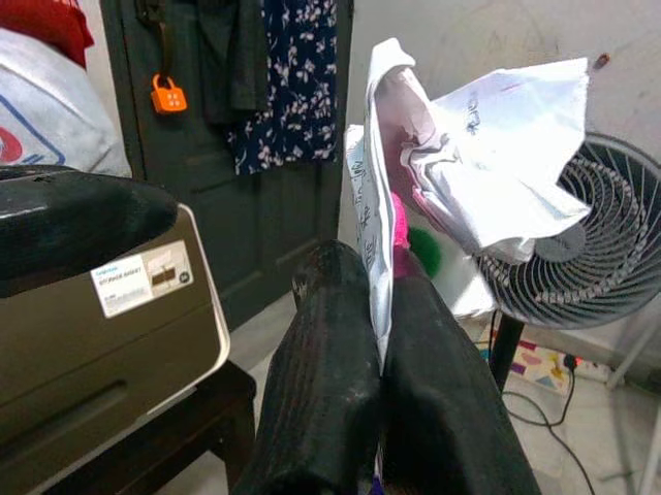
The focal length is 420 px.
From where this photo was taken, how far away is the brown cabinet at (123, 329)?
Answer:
Approx. 16.0 in
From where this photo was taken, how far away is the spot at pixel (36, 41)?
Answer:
Approx. 19.7 in
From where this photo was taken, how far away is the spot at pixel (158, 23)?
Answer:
Approx. 33.2 in
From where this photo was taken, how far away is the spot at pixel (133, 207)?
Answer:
Approx. 4.8 in
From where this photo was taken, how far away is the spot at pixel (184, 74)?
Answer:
Approx. 37.0 in
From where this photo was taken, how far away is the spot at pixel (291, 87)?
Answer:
Approx. 45.9 in
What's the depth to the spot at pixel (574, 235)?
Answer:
Approx. 20.6 in
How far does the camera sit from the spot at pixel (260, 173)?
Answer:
Approx. 48.2 in
